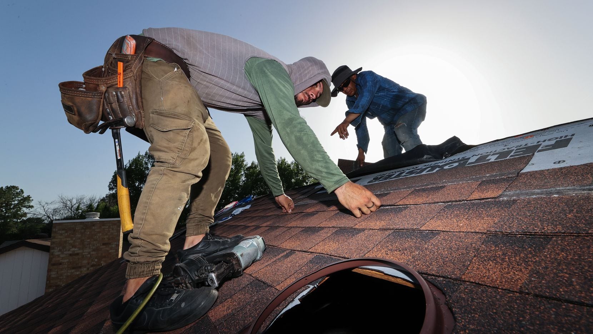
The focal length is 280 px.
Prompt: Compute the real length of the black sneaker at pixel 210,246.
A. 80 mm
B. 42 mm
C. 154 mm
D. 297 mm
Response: D.

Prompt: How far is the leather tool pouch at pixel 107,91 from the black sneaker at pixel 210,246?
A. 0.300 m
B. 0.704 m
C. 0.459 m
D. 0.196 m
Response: B.

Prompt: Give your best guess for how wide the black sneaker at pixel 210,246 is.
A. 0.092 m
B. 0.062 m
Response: A.

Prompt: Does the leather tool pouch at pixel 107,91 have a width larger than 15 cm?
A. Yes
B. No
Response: A.

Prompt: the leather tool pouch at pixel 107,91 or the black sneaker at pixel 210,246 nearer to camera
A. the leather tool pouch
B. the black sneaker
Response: A.

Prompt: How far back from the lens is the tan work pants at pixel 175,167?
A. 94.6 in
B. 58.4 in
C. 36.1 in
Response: C.

